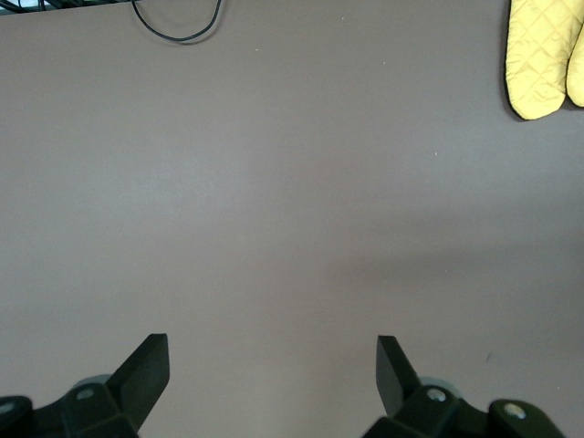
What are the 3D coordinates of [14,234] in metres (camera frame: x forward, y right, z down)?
(0.633, -0.507, 0.022)

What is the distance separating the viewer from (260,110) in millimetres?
613

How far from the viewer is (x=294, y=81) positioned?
0.61 m

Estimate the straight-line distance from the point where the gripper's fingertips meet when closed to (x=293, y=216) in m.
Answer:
0.47

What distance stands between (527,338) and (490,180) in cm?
29.5

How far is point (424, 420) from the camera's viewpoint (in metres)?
0.09

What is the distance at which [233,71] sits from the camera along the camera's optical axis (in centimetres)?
61.0

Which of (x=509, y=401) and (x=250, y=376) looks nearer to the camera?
(x=509, y=401)

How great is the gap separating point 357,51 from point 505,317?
0.54m

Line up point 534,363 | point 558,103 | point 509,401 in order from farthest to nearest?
point 534,363 → point 558,103 → point 509,401

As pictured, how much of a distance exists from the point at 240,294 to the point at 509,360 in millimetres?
502

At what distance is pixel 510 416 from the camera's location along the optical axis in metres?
0.09

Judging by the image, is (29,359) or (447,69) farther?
(29,359)

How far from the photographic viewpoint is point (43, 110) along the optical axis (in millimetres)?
618

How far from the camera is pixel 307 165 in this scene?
24.31 inches

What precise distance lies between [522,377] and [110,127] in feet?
2.83

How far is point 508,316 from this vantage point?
630 millimetres

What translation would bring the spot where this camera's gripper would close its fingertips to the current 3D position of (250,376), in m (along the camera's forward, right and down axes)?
(0.481, -0.071, 0.219)

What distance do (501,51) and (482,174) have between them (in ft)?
0.69

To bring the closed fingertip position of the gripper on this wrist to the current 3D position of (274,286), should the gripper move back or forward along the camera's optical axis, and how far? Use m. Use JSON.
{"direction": "forward", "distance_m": 0.468}

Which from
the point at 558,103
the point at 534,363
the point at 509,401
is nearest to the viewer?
the point at 509,401

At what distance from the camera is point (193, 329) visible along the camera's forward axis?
64.1 centimetres

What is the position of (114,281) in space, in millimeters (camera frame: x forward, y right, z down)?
(637, -326, 106)

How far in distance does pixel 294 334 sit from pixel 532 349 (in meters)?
0.43

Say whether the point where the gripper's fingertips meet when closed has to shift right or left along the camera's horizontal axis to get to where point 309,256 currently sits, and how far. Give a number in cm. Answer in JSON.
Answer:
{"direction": "right", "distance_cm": 3.7}

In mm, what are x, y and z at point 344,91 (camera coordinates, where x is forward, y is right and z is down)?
(609, 86, -227)

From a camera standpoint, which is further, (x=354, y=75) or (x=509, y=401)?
(x=354, y=75)
